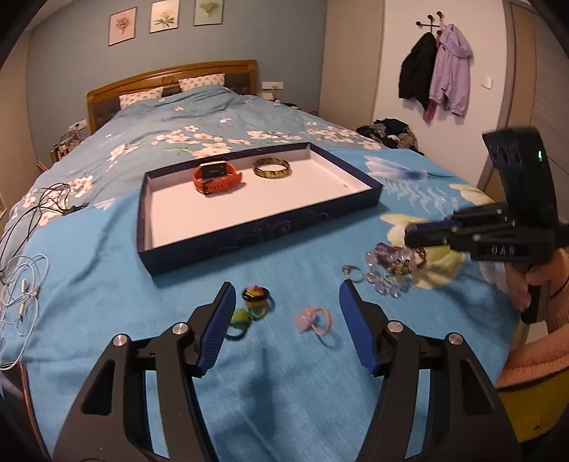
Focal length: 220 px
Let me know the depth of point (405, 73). 1.191 metres.
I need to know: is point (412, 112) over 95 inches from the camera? No.
